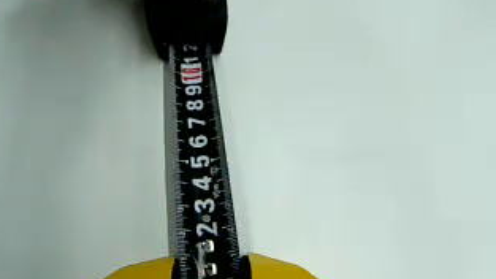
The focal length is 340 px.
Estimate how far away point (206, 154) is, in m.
0.14
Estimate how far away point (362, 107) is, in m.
0.17
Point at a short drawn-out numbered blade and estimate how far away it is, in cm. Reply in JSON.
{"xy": [205, 243], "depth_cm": 11.8}
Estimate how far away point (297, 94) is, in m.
0.17
